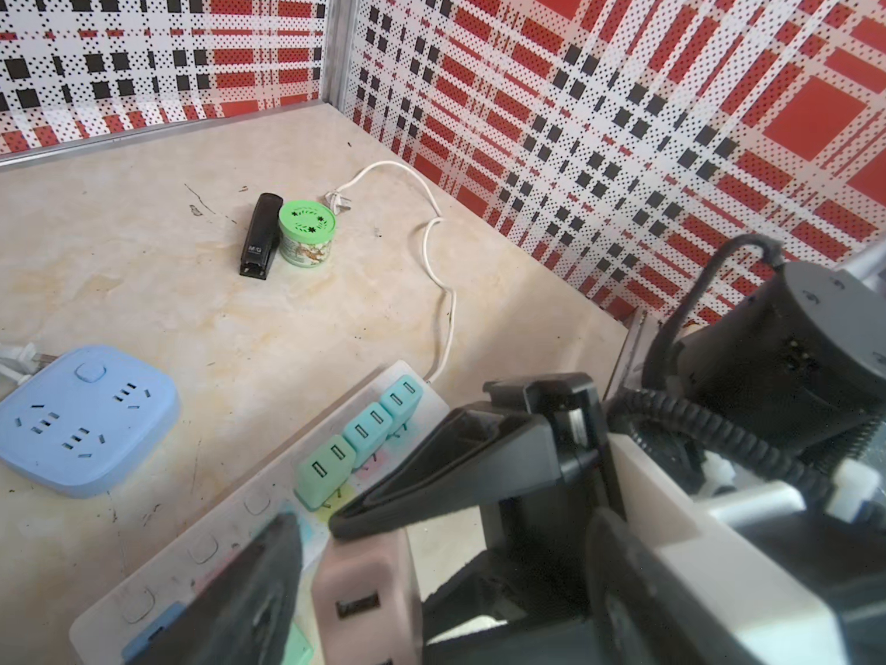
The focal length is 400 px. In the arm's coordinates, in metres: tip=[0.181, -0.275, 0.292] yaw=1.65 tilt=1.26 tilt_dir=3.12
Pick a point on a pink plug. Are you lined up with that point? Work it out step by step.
Pink plug: at (360, 595)
Spot straight below the gripper: (408, 573)
Gap right in the image: about -0.012 m
Gap up in the image: about -0.005 m
Image right, in the arm's axes = (cos(yaw), sin(yaw)) = (cos(1.65), sin(1.65)) = (-0.079, 0.997)
Image up, in the arm's axes = (-sin(yaw), cos(yaw)) = (-0.997, -0.079)
Move = gap right * image right + gap up * image up = -0.012 * (-0.079, 0.997) + (-0.005) * (-0.997, -0.079) = (0.006, -0.012) m
New position = tip + move = (0.181, -0.275) + (0.006, -0.012) = (0.187, -0.287) m
Distance to move = sqrt(0.006^2 + (-0.012)^2) = 0.013 m
Lined up (within 0.02 m)? 0.013 < 0.02, so yes
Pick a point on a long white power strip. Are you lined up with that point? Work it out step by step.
Long white power strip: at (233, 516)
Spot straight below the gripper: (408, 573)
Gap right in the image: about -0.083 m
Gap up in the image: about 0.077 m
Image right, in the arm's axes = (cos(yaw), sin(yaw)) = (cos(1.65), sin(1.65)) = (-0.079, 0.997)
Image up, in the arm's axes = (-sin(yaw), cos(yaw)) = (-0.997, -0.079)
Move = gap right * image right + gap up * image up = -0.083 * (-0.079, 0.997) + 0.077 * (-0.997, -0.079) = (-0.070, -0.089) m
New position = tip + move = (0.181, -0.275) + (-0.070, -0.089) = (0.111, -0.364) m
Distance to move = sqrt((-0.070)^2 + (-0.089)^2) = 0.113 m
Lined up (within 0.02 m)? 0.113 >= 0.02, so no
